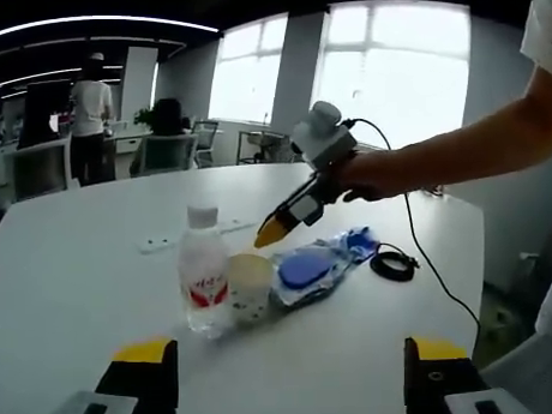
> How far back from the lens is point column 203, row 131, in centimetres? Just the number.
315.4
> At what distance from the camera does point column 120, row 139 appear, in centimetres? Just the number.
242.9
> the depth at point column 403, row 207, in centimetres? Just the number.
102.0
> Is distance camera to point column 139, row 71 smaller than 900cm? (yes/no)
Yes
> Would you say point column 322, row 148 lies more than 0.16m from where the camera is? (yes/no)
Yes
